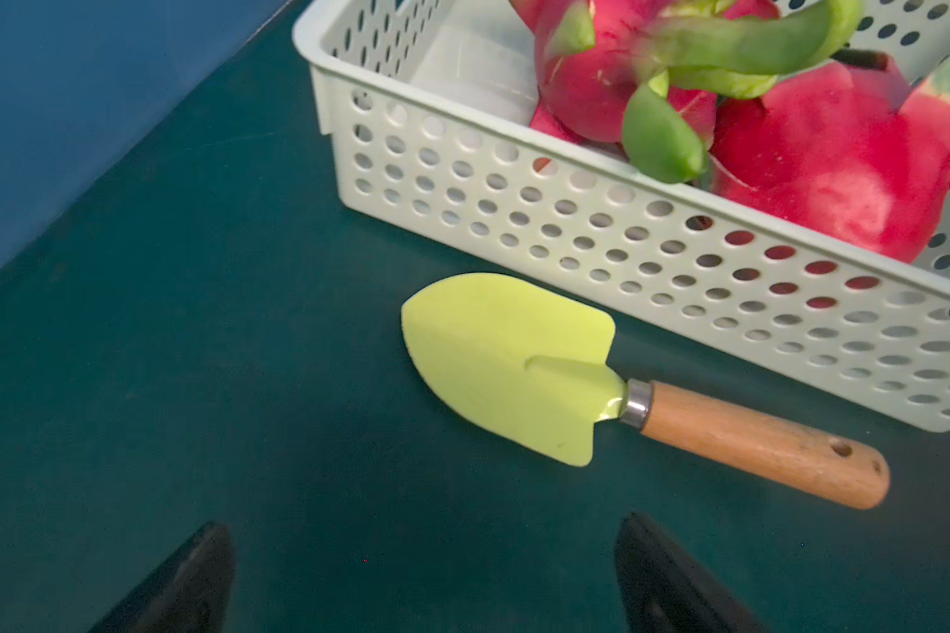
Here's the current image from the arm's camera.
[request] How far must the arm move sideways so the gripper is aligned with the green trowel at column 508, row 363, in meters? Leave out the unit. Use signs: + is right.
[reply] 0.04
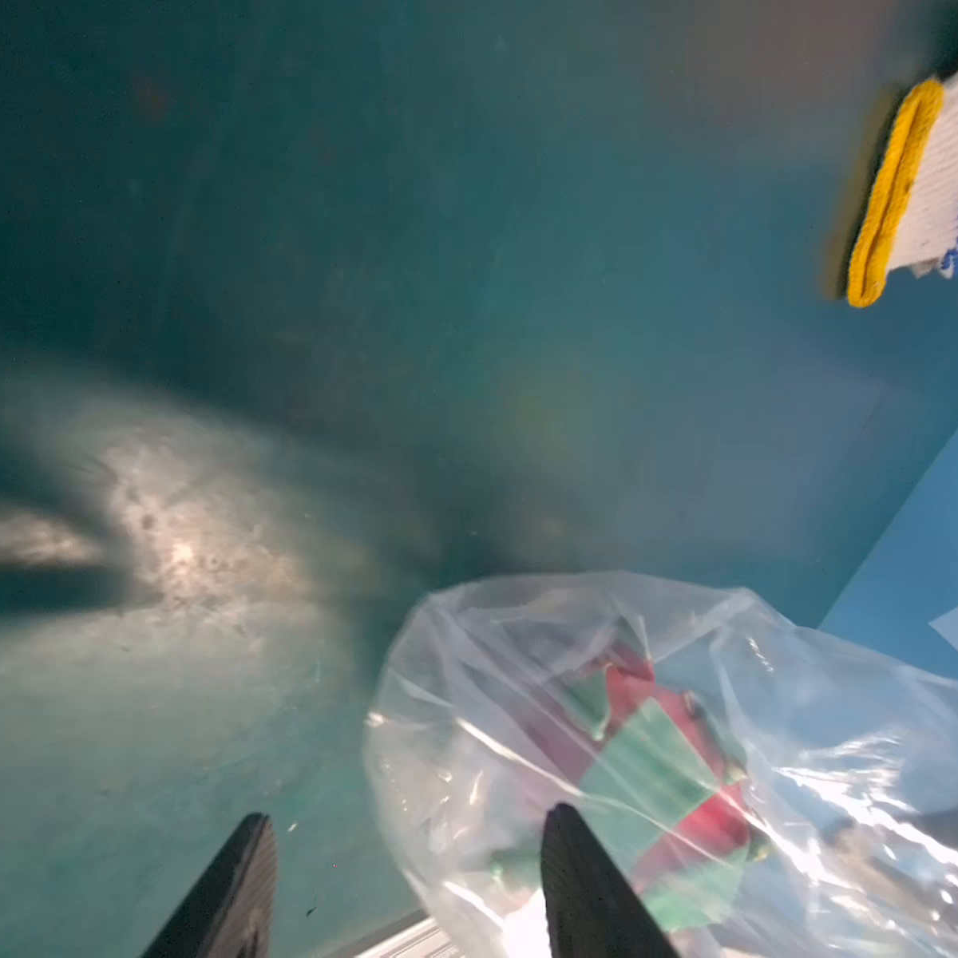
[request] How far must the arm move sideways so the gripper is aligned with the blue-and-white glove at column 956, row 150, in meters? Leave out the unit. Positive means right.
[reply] 0.20
